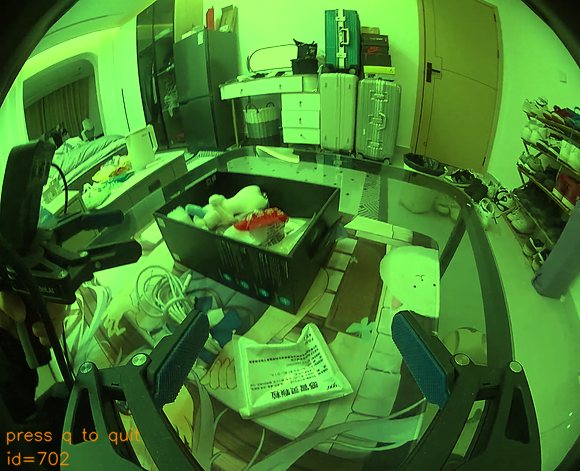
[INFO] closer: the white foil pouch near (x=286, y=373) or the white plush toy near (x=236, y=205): white foil pouch
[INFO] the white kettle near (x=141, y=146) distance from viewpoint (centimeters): 83.9
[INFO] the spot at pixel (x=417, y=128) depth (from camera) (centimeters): 175.3
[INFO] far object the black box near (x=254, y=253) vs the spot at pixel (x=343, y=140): spot at pixel (x=343, y=140)
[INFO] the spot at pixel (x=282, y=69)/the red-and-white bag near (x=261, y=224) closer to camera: red-and-white bag near (x=261, y=224)
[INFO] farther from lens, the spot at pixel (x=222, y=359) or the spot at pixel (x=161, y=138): spot at pixel (x=161, y=138)
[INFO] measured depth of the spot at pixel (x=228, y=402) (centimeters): 13.7
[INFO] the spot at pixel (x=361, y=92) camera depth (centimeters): 136.3
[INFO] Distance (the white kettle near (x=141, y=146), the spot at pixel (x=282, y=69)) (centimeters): 157.9
